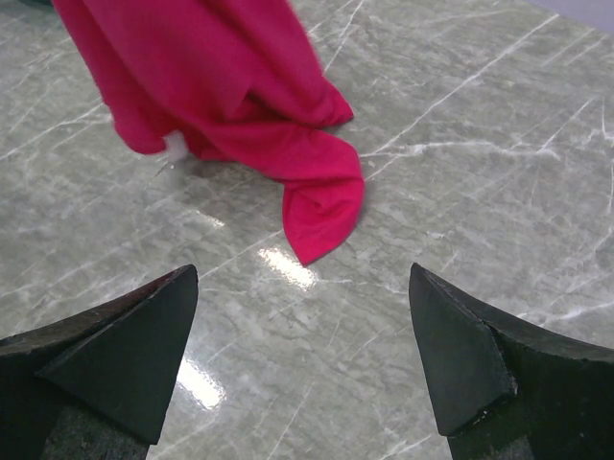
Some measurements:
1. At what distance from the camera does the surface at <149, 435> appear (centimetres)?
About 10.8 centimetres from the camera.
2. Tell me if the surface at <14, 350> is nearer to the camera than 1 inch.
no
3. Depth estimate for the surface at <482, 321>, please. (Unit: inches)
Roughly 3.5 inches.
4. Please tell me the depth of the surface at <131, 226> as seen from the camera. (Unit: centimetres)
41.7 centimetres.
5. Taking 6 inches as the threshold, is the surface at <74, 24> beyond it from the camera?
yes
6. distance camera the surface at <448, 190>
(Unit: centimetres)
It's 40.1 centimetres away.
